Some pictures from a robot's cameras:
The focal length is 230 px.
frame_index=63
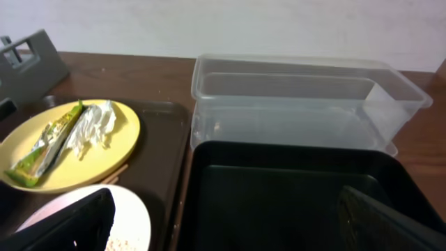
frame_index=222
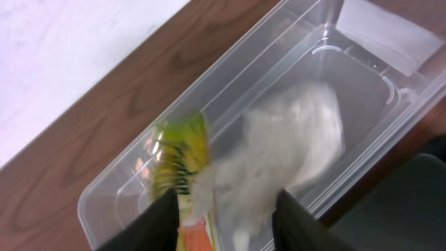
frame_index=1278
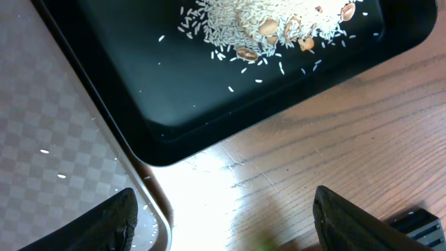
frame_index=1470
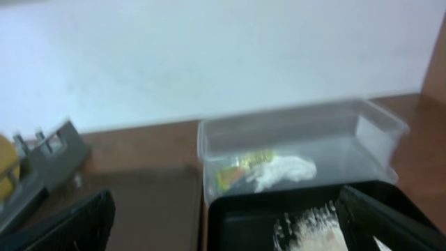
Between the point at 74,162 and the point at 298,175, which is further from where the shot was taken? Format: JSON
{"result": "point at 74,162"}
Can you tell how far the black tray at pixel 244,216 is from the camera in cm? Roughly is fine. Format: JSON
{"result_cm": 35}
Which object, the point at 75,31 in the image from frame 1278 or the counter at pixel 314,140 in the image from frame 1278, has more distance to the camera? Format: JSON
{"result": "counter at pixel 314,140 in the image from frame 1278"}
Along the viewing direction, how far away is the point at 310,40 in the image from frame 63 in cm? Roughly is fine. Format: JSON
{"result_cm": 56}
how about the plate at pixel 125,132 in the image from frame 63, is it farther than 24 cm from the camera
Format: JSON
{"result": true}
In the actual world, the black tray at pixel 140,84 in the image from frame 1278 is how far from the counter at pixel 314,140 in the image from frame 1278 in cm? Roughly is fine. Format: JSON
{"result_cm": 18}
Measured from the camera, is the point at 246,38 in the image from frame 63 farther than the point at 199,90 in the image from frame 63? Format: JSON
{"result": true}
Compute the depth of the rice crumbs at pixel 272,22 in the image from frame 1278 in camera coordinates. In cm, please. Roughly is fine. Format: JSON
{"result_cm": 20}
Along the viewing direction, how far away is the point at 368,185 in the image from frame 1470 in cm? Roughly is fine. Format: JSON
{"result_cm": 33}
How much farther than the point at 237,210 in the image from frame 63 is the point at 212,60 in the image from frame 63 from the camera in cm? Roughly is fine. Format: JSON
{"result_cm": 9}
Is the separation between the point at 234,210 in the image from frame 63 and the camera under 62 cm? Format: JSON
{"result": true}
